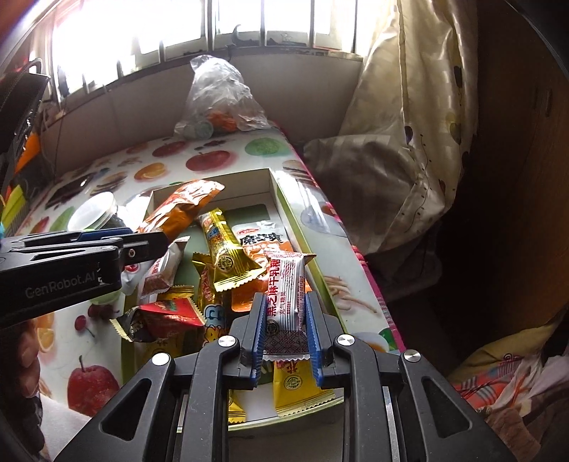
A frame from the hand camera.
the gold bar wrapper near (227,254) camera range = 151 millimeters
camera range to pixel (270,96) = 520 millimeters
far object pixel (372,289) vs pixel (427,121) = Pixel (427,121)
pixel (343,172) depth beyond pixel (272,131) = 80 millimeters
distance from camera to pixel (304,222) = 239 millimeters
pixel (271,73) depth value = 472 millimeters
